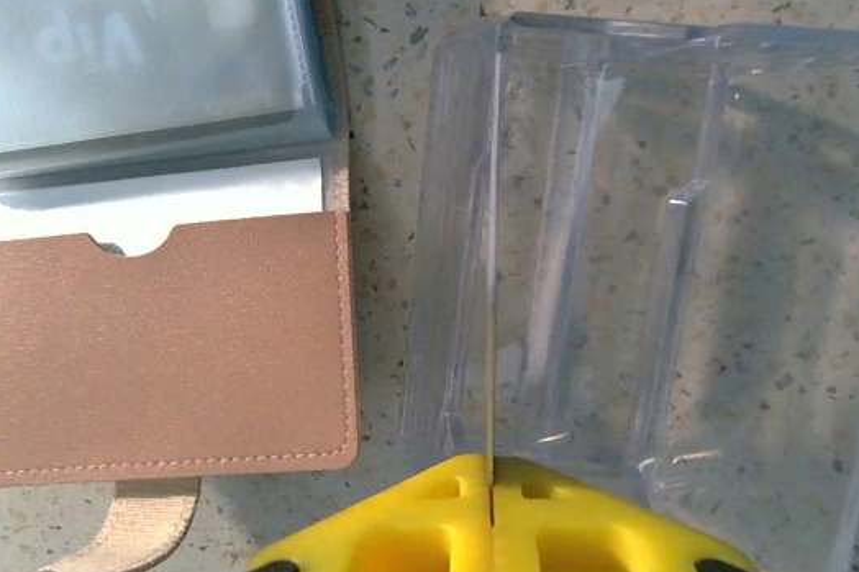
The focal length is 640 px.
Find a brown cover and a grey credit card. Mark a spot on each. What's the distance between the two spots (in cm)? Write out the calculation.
Brown cover: pixel (195, 356), depth ≈ 14.7 cm
Grey credit card: pixel (133, 15), depth ≈ 14.2 cm
Gap in the image plane ≈ 7.8 cm
Depth gap = 14.7 − 14.2 = 0.5 cm
Total distance = √(gap in the image plane² + depth gap²) = √(7.8² + 0.5²) = 7.8 cm
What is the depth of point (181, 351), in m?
0.147
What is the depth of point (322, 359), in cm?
14.4
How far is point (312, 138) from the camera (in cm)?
14.9
